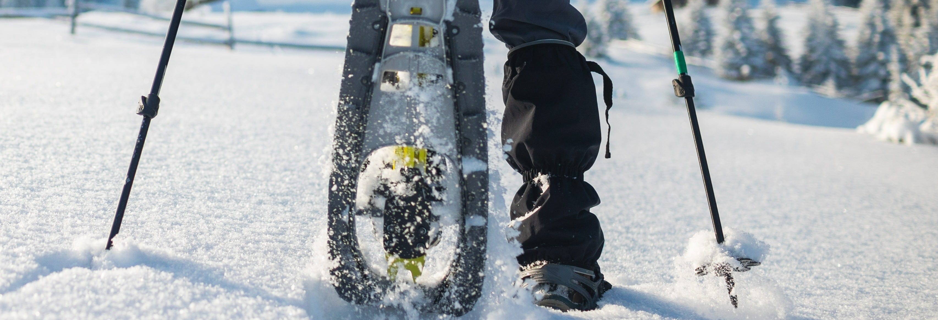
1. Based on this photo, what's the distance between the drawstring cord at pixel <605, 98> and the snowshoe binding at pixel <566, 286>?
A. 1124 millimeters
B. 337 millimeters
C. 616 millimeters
B. 337 millimeters
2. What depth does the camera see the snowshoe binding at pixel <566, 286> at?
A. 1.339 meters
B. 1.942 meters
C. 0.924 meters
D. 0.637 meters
C. 0.924 meters
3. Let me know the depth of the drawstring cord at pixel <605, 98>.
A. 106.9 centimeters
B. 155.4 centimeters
A. 106.9 centimeters
